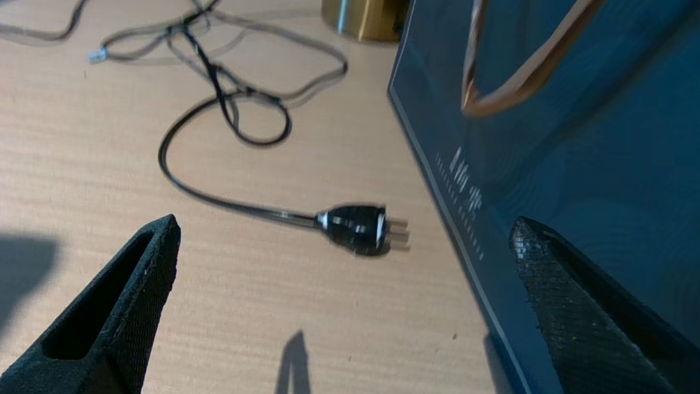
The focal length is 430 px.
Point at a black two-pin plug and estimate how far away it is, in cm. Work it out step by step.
Location: (358, 226)
Endpoints: (362, 205), (362, 254)
Size in the image = 254 − 205 = 49 px
True size ≈ 3.2 cm
Depth = focal length × true size / size in the image = 430 × 3.2 / 49 = 28.1 cm
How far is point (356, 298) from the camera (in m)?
0.27
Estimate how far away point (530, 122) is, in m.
0.21
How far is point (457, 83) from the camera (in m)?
0.28
